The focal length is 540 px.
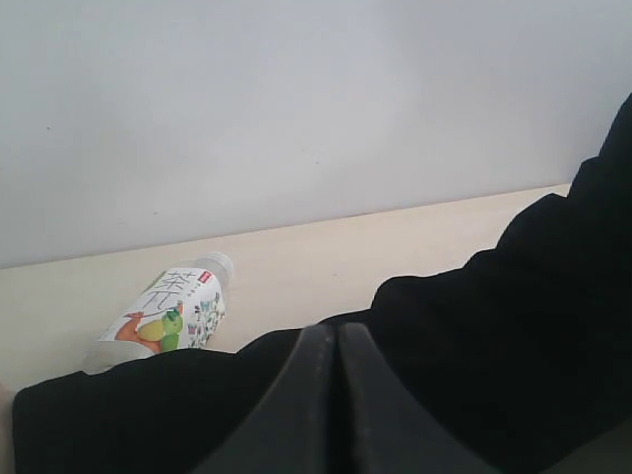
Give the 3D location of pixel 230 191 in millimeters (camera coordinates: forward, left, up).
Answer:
(672, 105, 57)

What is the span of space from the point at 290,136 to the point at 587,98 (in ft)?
1.19

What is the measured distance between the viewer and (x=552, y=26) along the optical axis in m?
0.60

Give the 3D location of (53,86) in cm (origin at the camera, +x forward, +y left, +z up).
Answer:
(59.2, 28.2, 16.2)

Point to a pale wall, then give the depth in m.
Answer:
[309, 79], 0.610 m

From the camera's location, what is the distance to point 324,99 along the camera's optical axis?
623 millimetres

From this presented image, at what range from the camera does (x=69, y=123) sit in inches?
24.14

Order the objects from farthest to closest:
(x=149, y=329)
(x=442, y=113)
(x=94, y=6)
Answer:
1. (x=442, y=113)
2. (x=94, y=6)
3. (x=149, y=329)

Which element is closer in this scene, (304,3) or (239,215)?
(304,3)

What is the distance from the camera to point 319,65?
1.980ft

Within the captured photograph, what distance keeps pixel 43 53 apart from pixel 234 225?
0.920 ft

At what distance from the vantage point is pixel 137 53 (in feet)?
1.91

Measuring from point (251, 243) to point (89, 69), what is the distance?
262mm

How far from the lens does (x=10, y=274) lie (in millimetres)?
674

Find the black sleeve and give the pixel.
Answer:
[530, 335]

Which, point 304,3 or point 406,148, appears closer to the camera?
point 304,3

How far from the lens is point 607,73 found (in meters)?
0.64

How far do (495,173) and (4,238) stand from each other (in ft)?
2.01

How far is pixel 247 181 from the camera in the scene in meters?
0.67
